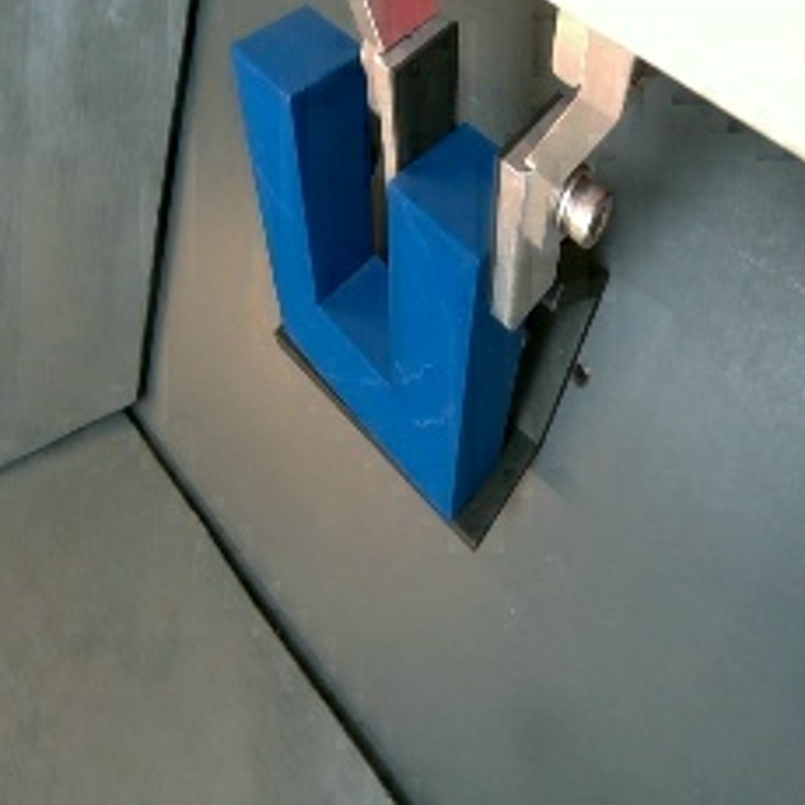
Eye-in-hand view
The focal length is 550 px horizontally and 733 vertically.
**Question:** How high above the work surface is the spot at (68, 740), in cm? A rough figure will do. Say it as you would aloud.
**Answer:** nine centimetres

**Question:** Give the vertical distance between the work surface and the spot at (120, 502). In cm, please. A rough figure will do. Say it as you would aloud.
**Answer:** three centimetres

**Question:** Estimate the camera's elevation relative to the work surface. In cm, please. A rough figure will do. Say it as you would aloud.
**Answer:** twenty centimetres

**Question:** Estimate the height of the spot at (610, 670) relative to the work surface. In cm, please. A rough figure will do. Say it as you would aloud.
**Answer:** zero centimetres

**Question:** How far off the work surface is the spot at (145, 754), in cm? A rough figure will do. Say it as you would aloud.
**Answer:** seven centimetres

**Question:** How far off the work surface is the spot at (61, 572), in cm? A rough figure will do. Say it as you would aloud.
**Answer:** six centimetres

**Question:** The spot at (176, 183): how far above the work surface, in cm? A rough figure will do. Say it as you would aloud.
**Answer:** zero centimetres

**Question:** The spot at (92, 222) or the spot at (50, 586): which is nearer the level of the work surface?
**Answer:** the spot at (92, 222)

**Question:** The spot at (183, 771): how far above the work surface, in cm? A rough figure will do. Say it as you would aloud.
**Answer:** six centimetres

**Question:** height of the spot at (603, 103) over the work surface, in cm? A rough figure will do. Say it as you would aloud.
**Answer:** ten centimetres

